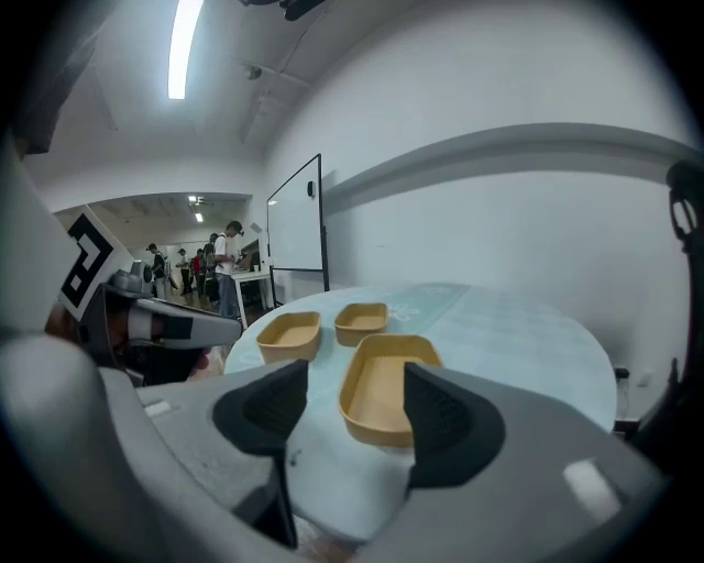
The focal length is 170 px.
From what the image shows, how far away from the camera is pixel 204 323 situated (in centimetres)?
11.6

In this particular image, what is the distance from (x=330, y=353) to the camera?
1.004ft

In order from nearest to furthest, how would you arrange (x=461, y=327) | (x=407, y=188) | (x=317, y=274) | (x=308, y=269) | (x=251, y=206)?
1. (x=461, y=327)
2. (x=407, y=188)
3. (x=308, y=269)
4. (x=317, y=274)
5. (x=251, y=206)

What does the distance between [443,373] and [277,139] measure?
3.264 m

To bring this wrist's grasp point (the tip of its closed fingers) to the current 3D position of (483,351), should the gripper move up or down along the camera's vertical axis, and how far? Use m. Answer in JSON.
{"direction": "down", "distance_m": 0.081}

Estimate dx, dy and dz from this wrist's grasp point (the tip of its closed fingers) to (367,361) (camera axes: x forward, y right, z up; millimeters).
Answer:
(157, 32, -83)

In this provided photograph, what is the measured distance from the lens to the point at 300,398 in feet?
0.275

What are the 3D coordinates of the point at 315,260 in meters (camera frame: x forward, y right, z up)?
(1.270, -0.295, 0.161)

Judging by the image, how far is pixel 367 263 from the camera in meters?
1.290

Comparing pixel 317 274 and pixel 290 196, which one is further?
pixel 317 274

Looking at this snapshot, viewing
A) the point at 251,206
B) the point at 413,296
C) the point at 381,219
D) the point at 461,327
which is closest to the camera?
the point at 461,327

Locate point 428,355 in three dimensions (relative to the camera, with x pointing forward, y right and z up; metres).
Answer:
(0.231, 0.116, -0.116)

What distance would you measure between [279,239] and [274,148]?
178.5 cm

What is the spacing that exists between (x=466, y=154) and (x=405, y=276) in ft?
2.674

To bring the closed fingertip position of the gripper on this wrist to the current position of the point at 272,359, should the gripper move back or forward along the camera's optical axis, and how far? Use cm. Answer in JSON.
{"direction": "forward", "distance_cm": 14.7}

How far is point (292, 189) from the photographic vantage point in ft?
4.672

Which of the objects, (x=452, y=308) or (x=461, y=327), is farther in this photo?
(x=452, y=308)

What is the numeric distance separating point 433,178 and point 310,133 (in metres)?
1.428

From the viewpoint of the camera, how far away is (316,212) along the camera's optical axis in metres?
1.181

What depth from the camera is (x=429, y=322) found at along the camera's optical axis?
0.410 metres

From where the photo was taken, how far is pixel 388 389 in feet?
0.652

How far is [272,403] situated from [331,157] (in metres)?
1.574

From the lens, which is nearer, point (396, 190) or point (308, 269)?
point (396, 190)

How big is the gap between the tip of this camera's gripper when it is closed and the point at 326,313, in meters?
0.434

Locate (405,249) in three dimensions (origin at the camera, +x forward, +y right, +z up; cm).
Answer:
(104.3, 34.1, 20.6)

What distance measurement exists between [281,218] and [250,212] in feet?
5.577

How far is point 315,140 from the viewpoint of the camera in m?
1.332
